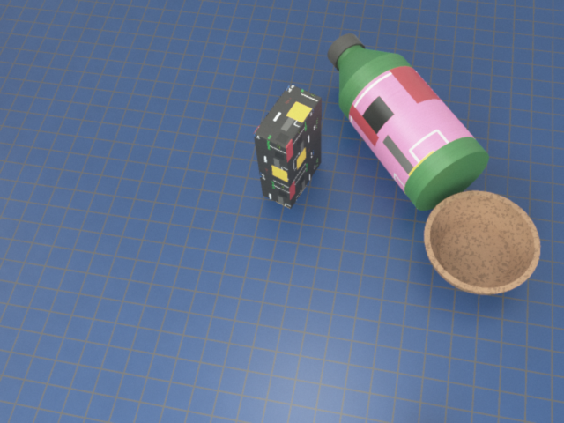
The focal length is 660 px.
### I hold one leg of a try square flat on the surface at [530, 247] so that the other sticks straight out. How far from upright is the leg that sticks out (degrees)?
71

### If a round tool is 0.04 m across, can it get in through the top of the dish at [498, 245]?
yes

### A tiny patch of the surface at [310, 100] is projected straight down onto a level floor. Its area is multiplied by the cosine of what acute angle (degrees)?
1

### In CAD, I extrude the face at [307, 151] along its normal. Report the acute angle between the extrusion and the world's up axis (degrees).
90

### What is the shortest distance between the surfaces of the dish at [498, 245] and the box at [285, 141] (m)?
0.10

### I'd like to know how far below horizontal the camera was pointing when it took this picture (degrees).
61

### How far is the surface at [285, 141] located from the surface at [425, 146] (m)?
0.10

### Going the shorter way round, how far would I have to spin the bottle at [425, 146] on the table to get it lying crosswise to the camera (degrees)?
61

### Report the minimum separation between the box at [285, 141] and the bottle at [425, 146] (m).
0.03

